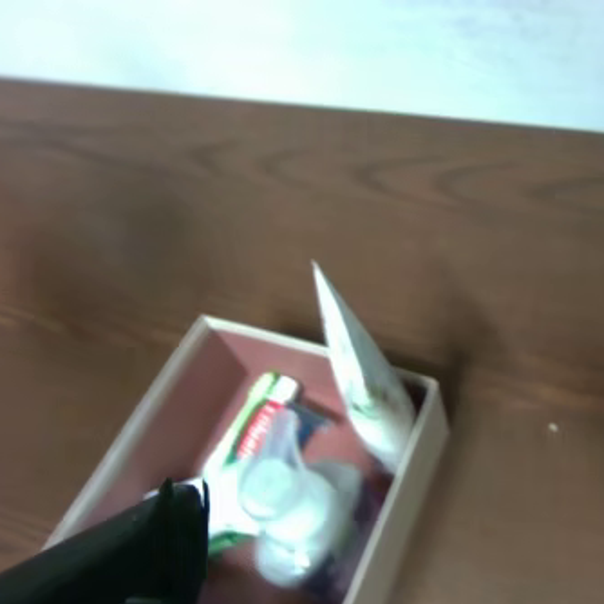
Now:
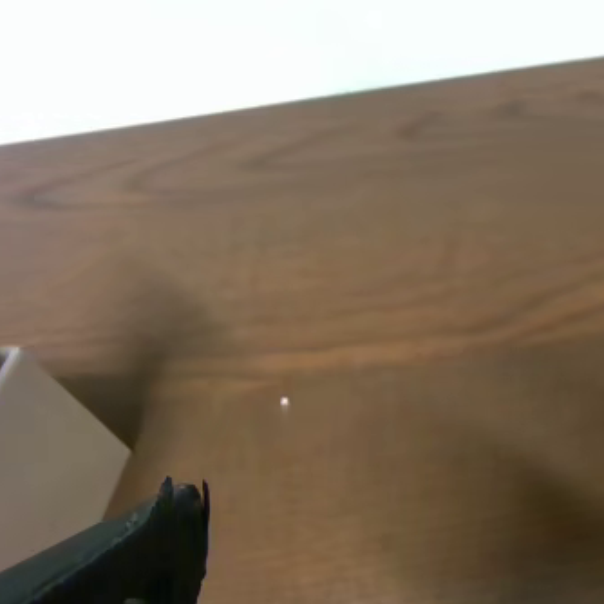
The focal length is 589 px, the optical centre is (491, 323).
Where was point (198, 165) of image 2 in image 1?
[492, 180]
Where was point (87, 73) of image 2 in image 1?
[420, 74]
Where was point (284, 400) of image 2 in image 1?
[553, 427]
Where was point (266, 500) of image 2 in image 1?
[538, 500]
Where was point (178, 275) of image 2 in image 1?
[478, 290]
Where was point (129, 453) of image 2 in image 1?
[449, 432]
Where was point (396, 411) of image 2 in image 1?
out of view
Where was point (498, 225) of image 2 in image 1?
out of view
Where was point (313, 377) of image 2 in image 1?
[574, 415]
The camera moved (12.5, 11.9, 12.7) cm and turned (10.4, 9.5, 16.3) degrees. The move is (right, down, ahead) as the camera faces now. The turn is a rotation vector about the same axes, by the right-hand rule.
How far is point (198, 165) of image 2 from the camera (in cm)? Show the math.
Same point in image 1: (492, 180)
Lens distortion: small
Corrected for the turn = (492, 180) rotated by (-10.4, -9.5, -16.3) degrees = (371, 306)
Parallax in x = 371 - 198 = 173 px
Pixels from centre = 371 - 491 = -120 px
Depth = (focal length · move right - pixels from centre · move ahead) / parallax = (589 · 12.5 - (-120) · 12.7) / 173 = (7362.5 - (-1524)) / 173 = 8886.5 / 173 = 51.4 cm
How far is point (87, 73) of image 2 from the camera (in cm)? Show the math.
Same point in image 1: (420, 74)
Lens distortion: small
Corrected for the turn = (420, 74) rotated by (-10.4, -9.5, -16.3) degrees = (273, 226)
Parallax in x = 273 - 87 = 186 px
Pixels from centre = 273 - 491 = -218 px
Depth = (focal length · move right - pixels from centre · move ahead) / parallax = (589 · 12.5 - (-218) · 12.7) / 186 = (7362.5 - (-2768.6)) / 186 = 10131.1 / 186 = 54.5 cm
